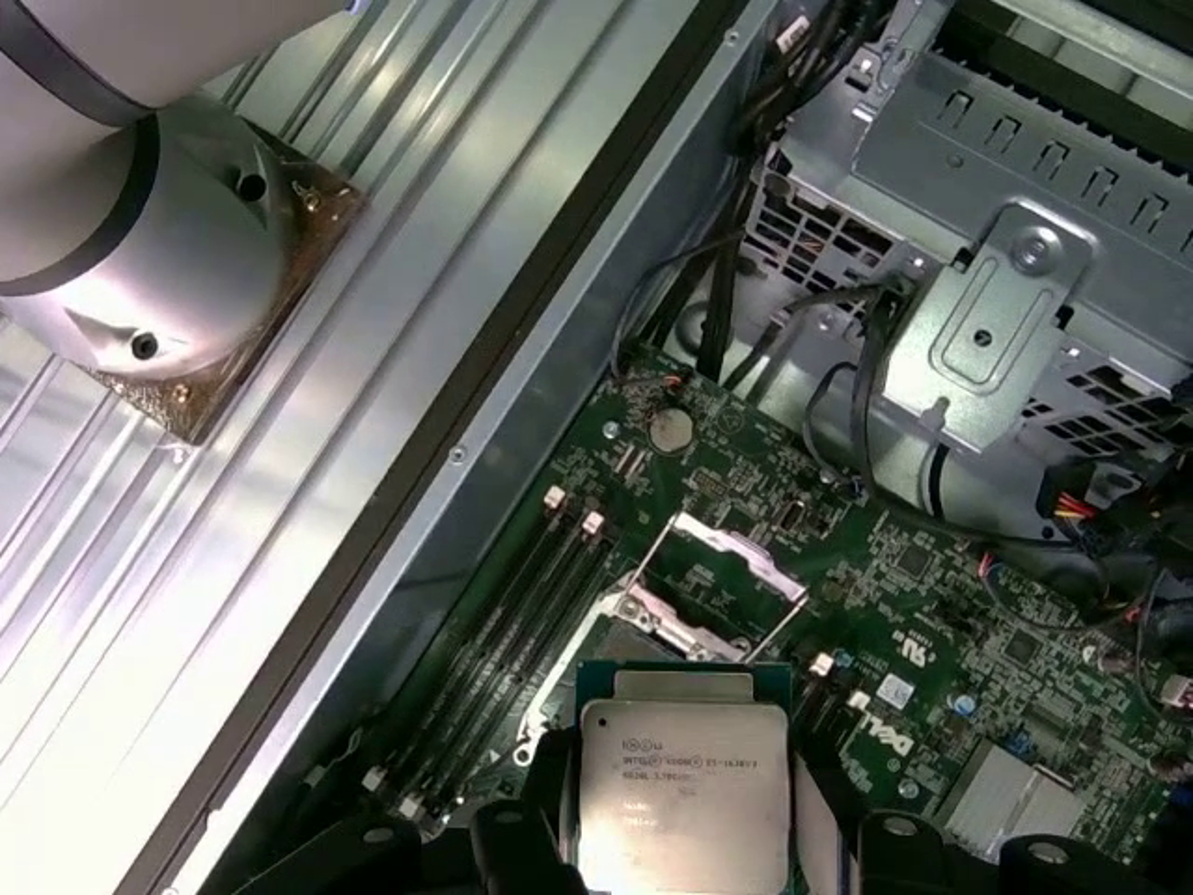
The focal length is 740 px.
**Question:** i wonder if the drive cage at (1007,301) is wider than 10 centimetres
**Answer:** No

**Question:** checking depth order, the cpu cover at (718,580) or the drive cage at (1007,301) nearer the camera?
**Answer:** The drive cage

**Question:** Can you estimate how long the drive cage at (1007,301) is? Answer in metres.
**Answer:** 0.077 metres

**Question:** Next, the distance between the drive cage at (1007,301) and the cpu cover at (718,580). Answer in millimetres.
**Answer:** 161 millimetres

